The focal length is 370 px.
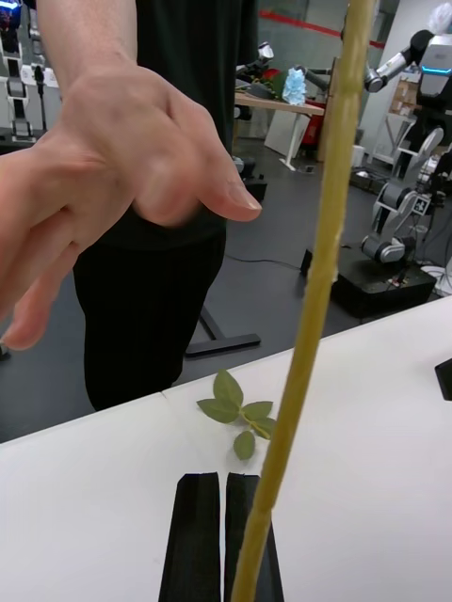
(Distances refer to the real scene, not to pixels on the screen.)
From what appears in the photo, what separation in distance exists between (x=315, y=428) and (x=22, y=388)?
128.6cm

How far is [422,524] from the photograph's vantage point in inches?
16.53

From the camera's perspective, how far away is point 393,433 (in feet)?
1.725

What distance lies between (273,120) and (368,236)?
3722 mm

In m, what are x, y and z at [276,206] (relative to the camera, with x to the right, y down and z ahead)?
(0.522, -0.949, 3.688)

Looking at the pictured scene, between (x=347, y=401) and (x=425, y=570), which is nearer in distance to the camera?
(x=425, y=570)

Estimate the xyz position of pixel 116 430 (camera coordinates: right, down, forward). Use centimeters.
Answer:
(-13.5, 16.3, 46.2)

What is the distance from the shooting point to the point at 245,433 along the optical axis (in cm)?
47.1

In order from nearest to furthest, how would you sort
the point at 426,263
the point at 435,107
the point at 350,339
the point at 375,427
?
the point at 375,427 < the point at 350,339 < the point at 435,107 < the point at 426,263

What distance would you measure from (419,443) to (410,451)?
0.025 meters

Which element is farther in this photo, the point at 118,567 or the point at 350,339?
the point at 350,339

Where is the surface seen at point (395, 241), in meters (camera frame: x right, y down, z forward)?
(1.088, -0.381, 2.327)

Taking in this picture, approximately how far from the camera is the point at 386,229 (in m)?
2.246

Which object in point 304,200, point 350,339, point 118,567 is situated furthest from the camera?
point 304,200

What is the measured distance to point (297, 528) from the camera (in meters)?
0.396

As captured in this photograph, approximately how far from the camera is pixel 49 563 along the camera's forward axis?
13.21 inches

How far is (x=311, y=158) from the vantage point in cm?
561.3

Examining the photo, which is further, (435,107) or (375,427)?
(435,107)

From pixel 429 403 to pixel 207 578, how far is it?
0.626 m

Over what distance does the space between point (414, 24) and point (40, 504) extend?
6225mm

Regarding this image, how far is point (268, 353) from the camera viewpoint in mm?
1805

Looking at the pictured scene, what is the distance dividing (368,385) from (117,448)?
401mm

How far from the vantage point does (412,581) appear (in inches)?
14.49
